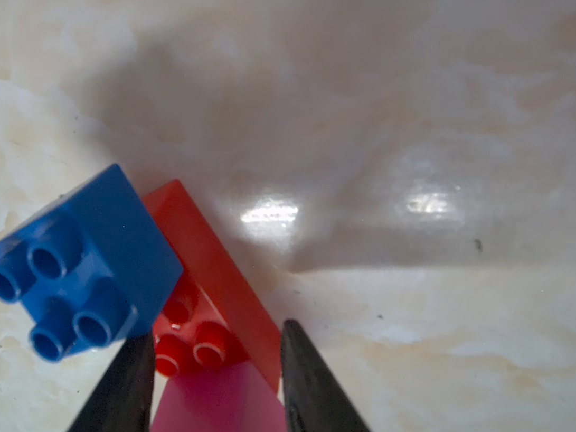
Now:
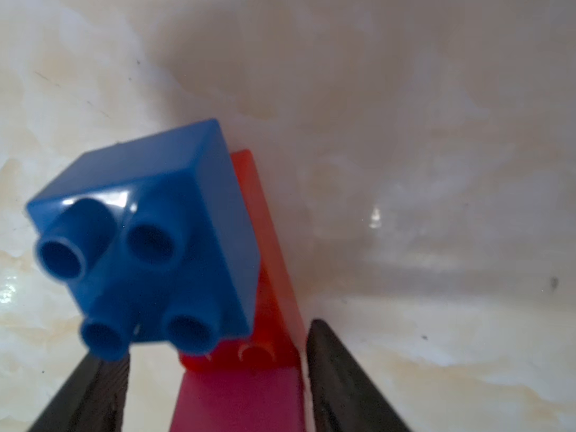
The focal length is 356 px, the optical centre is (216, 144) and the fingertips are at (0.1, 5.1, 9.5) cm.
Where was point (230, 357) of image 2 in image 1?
[191, 360]
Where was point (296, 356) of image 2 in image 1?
[245, 352]
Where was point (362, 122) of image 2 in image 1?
[256, 129]
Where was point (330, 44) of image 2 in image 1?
[210, 71]
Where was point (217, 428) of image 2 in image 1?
[181, 418]
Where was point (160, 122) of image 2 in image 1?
[103, 162]
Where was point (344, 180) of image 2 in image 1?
[258, 181]
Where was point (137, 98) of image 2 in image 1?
[82, 146]
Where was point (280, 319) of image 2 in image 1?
[221, 318]
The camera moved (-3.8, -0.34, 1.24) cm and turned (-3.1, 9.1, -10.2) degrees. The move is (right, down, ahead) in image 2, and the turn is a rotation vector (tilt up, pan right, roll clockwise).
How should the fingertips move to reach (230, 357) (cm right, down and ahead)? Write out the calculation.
In image 1: (191, 360)
Lens distortion: small
Without the rotation = (191, 360) rotated by (3.1, -9.1, 10.2) degrees = (98, 328)
Disparity in x = 98 - 230 = -132 px
Pixels from centre = 98 - 216 = -118 px
Depth = (focal length × move right - pixels from centre × move ahead) / disparity = (356 × (-3.8) - (-118) × 1.24) / (-132) = (-1352.8 - (-146.32)) / (-132) = -1206.48 / (-132) = 9.1 cm
Right of the camera ≈ 0.4 cm
Down from the camera ≈ 5.1 cm
Offset = (right, down, depth) - fingertips = (0.4, 5.1, 9.1) - (0.1, 5.1, 9.5) = (0.3, 0.0, -0.4) cm
Between the fingers? yes
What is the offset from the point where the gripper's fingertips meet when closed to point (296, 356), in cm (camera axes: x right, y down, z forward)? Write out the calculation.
In image 1: (245, 352)
Lens distortion: small
Without the rotation = (245, 352) rotated by (3.1, -9.1, 10.2) degrees = (154, 325)
Disparity in x = 154 - 296 = -142 px
Pixels from centre = 154 - 216 = -62 px
Depth = (focal length × move right - pixels from centre × move ahead) / disparity = (356 × (-3.8) - (-62) × 1.24) / (-142) = (-1352.8 - (-76.88)) / (-142) = -1275.92 / (-142) = 9.0 cm
Right of the camera ≈ 2.0 cm
Down from the camera ≈ 5.0 cm
Offset = (right, down, depth) - fingertips = (2.0, 5.0, 9.0) - (0.1, 5.1, 9.5) = (1.9, -0.1, -0.5) cm
Between the fingers? yes
